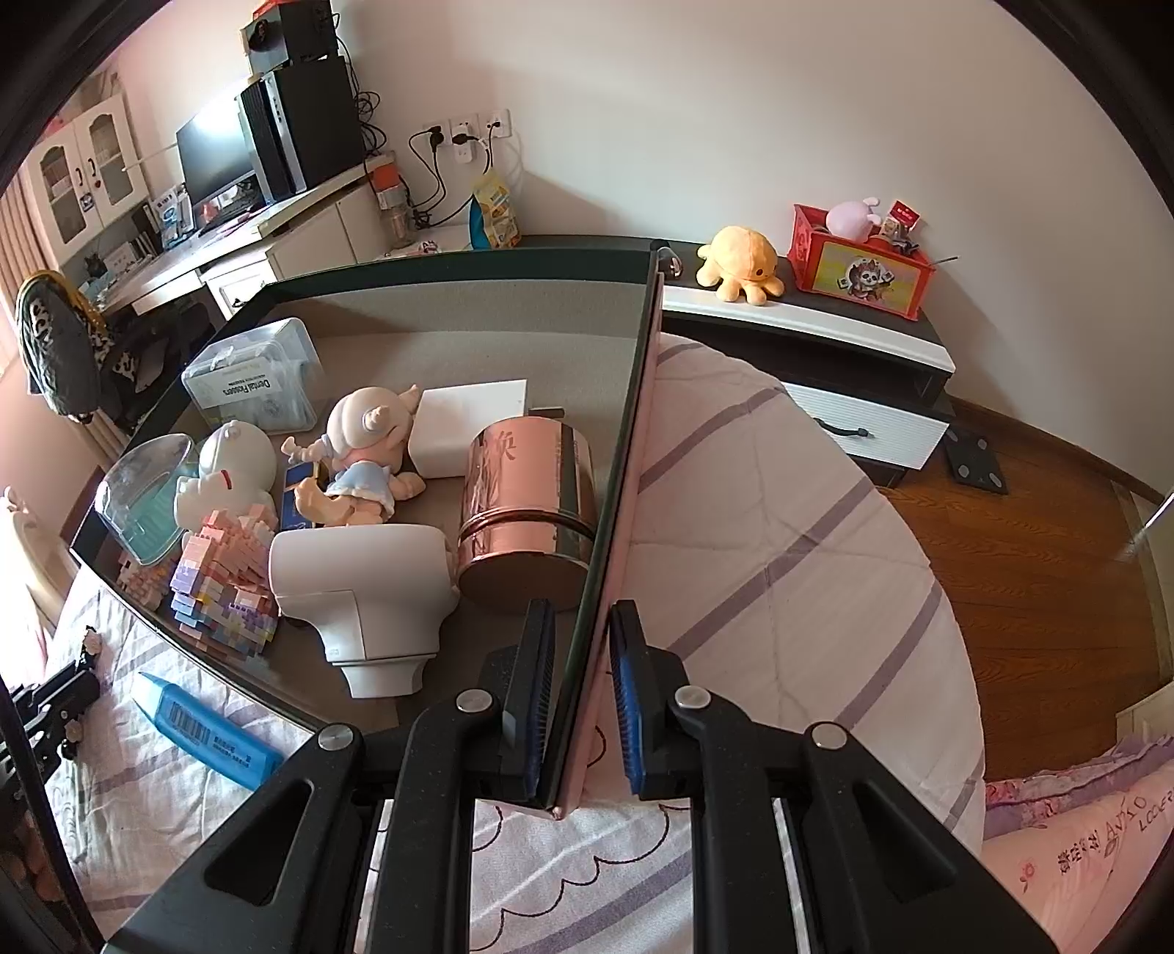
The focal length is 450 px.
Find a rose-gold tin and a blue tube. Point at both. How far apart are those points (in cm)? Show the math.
Rose-gold tin: pixel (527, 505), depth ≈ 13.0 cm
Blue tube: pixel (238, 763), depth ≈ 11.4 cm
Gap in the image plane ≈ 15.2 cm
Depth gap = 13.0 - 11.4 = 1.6 cm
Total distance = √(gap in the image plane² + depth gap²) = √(15.2² + 1.6²) = 15.3 cm
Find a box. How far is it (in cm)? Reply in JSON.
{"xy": [263, 376], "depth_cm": 18.6}
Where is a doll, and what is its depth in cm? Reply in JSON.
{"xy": [368, 425], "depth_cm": 16.4}
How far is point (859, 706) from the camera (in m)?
0.122
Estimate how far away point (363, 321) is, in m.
0.263
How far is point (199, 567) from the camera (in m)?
0.117
